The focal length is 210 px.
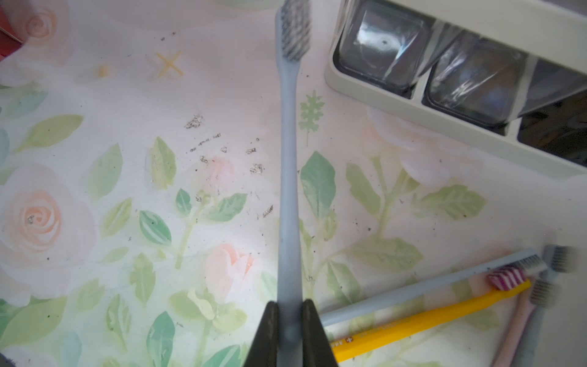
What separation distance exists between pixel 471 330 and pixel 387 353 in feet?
0.233

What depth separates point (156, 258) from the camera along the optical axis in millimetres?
177

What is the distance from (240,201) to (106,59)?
181 mm

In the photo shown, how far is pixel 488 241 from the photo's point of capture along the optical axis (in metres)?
0.172

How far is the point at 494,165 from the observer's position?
0.579 feet

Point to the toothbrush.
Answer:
(287, 177)

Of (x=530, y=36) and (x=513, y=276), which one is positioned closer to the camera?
(x=530, y=36)

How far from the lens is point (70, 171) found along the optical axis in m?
0.186

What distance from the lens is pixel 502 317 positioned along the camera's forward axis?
167mm

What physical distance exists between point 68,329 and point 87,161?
0.443 ft

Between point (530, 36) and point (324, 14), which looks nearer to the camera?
point (530, 36)

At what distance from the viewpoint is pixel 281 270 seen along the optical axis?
9.2 centimetres

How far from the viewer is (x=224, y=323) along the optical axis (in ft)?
0.561

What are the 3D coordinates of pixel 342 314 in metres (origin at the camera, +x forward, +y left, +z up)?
(0.168, -0.045, -0.094)

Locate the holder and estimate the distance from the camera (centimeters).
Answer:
(507, 19), 9.0 centimeters

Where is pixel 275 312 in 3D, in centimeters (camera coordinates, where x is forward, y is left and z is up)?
(8.5, 0.5, -4.7)

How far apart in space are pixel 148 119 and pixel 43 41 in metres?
0.130

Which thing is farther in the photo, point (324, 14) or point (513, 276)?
point (324, 14)

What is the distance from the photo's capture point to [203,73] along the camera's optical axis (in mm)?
191
